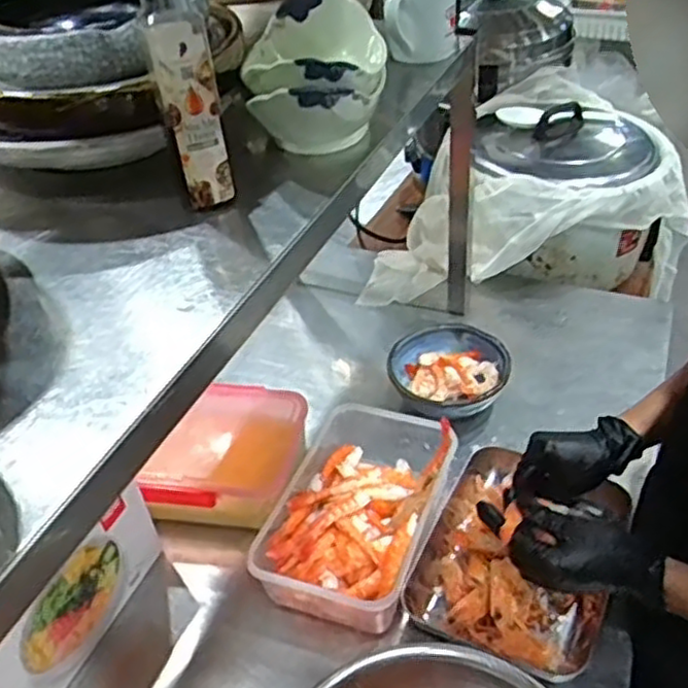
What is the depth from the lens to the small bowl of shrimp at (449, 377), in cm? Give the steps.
Edge pixels: (386, 368), (512, 368)
Actual size parallel to the image plane ≈ 17.5 cm
Size in the image = 512 - 386 = 126 px
Focal length ≈ 730 px
Depth = focal length * actual size / size in the image = 730 * 17.5 / 126 = 101.4 cm
